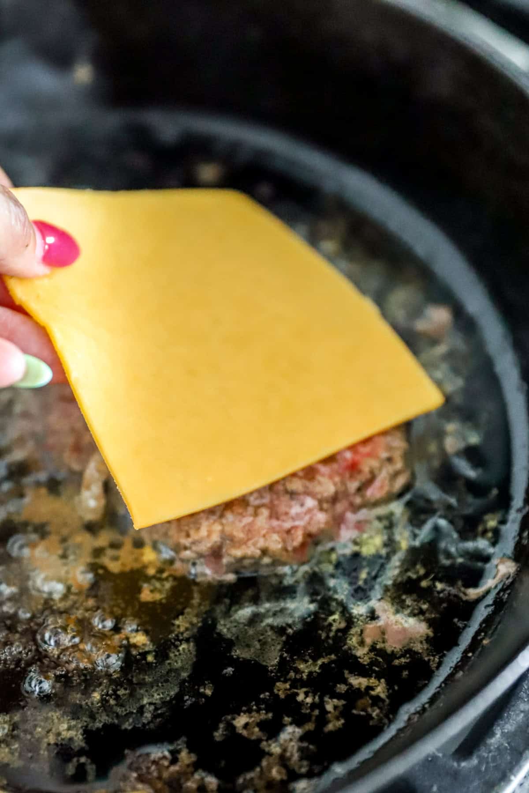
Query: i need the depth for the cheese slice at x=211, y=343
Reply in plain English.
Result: Somewhere near 247 mm.
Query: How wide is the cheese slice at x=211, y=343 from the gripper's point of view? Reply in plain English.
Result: Approximately 79 mm.
